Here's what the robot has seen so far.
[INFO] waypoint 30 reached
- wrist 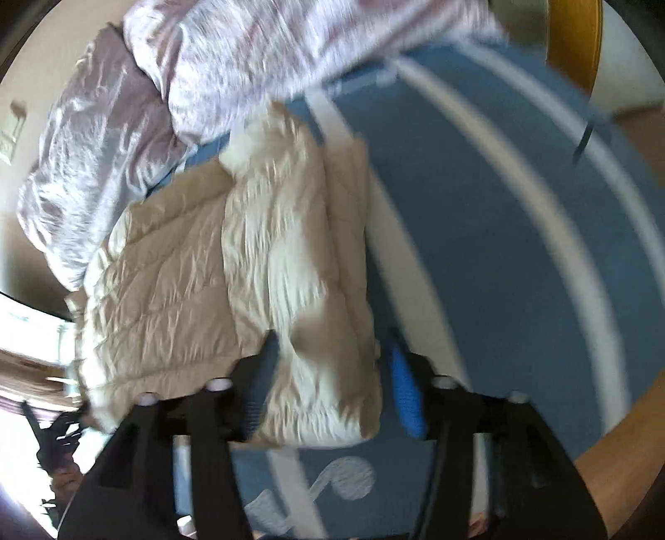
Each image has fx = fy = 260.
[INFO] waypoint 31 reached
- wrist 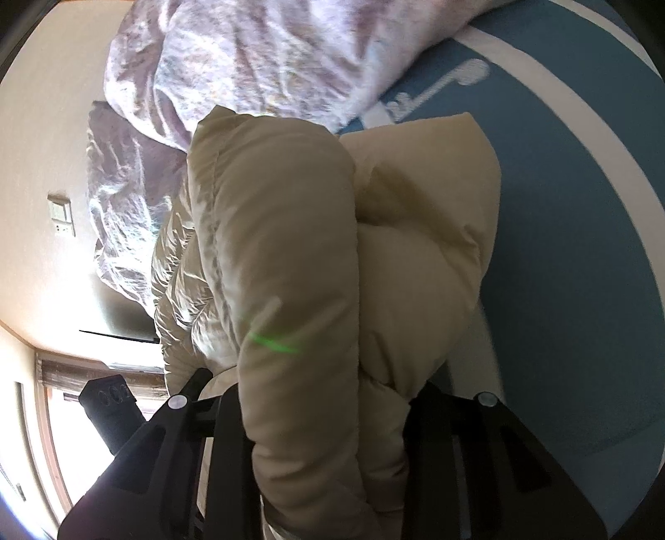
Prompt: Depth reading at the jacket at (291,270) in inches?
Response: around 2.3 inches

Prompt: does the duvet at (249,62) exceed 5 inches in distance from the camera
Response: yep

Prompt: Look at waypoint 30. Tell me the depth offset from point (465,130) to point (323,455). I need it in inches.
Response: around -1.3 inches

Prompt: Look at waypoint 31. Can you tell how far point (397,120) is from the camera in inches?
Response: around 7.1 inches

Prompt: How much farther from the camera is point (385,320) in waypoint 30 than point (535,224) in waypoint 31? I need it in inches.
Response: 2.7 inches

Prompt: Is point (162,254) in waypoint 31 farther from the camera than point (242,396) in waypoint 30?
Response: yep

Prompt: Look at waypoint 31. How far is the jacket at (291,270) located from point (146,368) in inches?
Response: around 91.5 inches

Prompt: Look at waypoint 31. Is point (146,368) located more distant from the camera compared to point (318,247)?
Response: yep

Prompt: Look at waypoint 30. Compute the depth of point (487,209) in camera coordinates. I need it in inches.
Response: around 6.5 inches

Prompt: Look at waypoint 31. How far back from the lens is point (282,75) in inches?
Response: around 7.1 inches

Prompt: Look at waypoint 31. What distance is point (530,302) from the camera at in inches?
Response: around 3.9 inches

